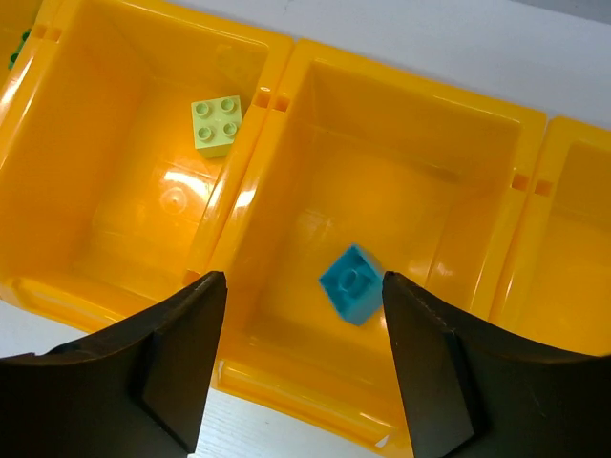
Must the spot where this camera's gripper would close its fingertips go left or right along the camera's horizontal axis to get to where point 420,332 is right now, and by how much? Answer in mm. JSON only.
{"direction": "right", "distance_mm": 31}

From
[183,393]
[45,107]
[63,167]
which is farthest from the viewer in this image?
[63,167]

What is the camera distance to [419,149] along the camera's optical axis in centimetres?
21.9

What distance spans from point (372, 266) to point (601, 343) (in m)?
0.15

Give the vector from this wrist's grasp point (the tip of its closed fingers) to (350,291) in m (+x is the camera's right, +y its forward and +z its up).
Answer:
(0.026, 0.056, -0.014)

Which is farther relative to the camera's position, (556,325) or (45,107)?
(556,325)

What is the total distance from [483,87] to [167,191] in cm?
22.0

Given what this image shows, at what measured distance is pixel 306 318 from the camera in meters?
0.23

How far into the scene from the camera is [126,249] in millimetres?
245

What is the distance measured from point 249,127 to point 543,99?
0.20 metres

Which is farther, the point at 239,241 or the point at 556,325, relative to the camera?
the point at 556,325

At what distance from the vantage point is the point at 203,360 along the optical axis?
0.12 m

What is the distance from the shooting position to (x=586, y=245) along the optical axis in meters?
0.23

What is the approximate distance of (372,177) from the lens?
0.791 ft

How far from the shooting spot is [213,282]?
136 mm

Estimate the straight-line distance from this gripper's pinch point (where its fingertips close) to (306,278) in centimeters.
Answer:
8.7

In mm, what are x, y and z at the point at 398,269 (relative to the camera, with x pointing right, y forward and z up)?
(60, 233, -26)

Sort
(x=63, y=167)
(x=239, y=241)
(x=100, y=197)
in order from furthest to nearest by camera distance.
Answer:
(x=100, y=197) > (x=63, y=167) > (x=239, y=241)

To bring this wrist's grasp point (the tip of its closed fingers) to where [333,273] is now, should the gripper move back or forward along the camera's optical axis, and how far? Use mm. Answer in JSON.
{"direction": "forward", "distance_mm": 62}

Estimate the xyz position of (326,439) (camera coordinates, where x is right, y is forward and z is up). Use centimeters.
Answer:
(1.4, 22.5, -12.8)

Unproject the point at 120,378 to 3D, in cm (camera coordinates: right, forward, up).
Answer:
(-3.4, 6.9, -2.8)

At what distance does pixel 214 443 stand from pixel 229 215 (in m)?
0.15

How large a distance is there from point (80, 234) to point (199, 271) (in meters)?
0.12

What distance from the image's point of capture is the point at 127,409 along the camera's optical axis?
0.07 m

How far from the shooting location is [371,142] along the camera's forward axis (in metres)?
0.24

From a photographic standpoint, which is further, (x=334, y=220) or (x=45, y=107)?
(x=334, y=220)

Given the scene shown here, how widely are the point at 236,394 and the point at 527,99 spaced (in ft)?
0.84
